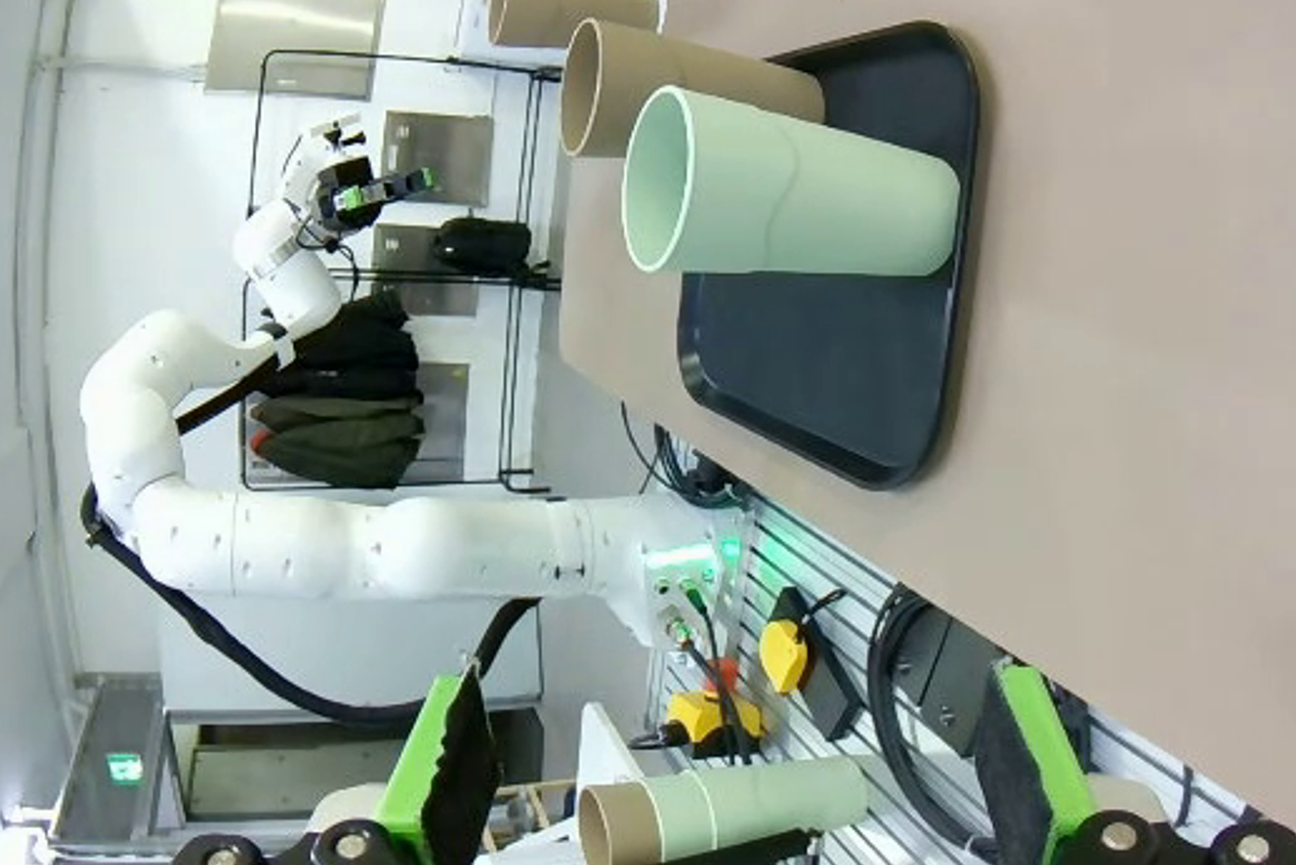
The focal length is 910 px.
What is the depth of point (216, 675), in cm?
418.0
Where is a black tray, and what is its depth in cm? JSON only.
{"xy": [833, 364], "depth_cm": 56.5}
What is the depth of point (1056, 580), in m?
0.396
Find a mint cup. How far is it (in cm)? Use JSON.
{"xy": [738, 189], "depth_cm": 38.3}
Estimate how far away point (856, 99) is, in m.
0.536
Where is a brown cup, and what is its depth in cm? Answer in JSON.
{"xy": [620, 63], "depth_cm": 49.4}
